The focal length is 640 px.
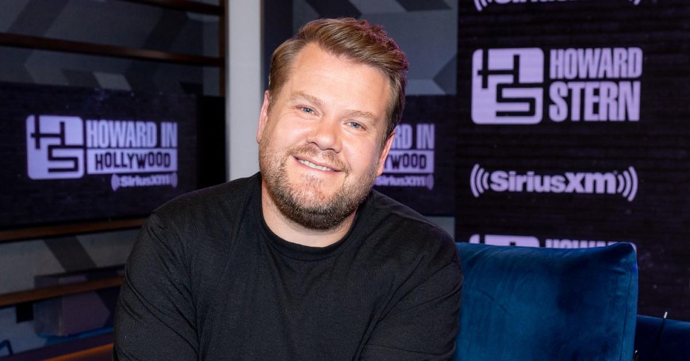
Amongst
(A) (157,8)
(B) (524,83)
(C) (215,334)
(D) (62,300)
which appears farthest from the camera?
(A) (157,8)

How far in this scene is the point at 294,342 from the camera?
1.29 m

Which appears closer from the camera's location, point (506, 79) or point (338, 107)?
point (338, 107)

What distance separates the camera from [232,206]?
1413mm

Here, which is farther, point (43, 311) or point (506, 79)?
point (43, 311)

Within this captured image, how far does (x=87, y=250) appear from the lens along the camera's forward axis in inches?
152

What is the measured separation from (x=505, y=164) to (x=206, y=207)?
1883mm

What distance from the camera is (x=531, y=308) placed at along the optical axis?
1312 mm

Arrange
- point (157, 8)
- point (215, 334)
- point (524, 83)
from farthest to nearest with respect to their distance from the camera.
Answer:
point (157, 8)
point (524, 83)
point (215, 334)

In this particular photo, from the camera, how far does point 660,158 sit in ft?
9.05

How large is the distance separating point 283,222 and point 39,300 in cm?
250

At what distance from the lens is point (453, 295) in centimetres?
135

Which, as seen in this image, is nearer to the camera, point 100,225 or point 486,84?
point 486,84

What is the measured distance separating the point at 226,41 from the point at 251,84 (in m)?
0.32

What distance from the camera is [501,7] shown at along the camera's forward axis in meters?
2.93

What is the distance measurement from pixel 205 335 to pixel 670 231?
2.23 m

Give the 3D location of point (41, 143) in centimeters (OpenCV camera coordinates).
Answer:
(-155, -19, 326)

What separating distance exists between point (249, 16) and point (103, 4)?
0.89 m

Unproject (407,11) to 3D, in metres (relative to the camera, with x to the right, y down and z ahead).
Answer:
(0.43, -1.15, 4.32)

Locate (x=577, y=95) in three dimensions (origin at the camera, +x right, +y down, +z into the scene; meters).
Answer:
(1.04, -0.38, 2.84)

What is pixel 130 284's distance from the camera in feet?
4.16

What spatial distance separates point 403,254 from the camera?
1.38m

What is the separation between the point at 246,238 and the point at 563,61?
201 centimetres
